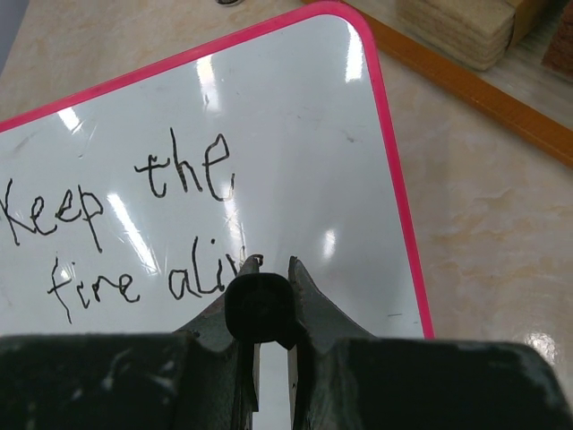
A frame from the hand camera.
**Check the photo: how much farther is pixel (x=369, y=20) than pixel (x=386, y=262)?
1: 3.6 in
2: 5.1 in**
2

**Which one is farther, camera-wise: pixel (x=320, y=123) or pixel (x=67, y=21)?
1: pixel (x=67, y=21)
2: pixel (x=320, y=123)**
1

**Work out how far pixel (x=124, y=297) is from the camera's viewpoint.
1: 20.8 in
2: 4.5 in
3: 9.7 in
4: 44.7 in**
3

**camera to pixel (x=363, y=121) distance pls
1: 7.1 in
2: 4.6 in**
1

